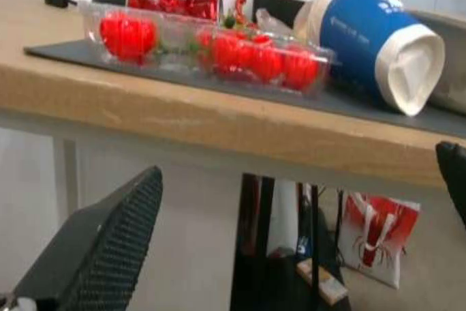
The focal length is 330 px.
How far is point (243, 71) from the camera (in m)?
0.252
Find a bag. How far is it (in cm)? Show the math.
Pixel: (377, 226)
Endpoints: (340, 228), (403, 245)
Size in the image = √((403 - 340)² + (245 - 228)²) = 65 px
True size ≈ 25.9 cm
Distance = focal length · true size / size in the image = 330 · 25.9 / 65 = 131.5 cm
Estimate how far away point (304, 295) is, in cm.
114.6
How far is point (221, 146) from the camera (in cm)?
20.6
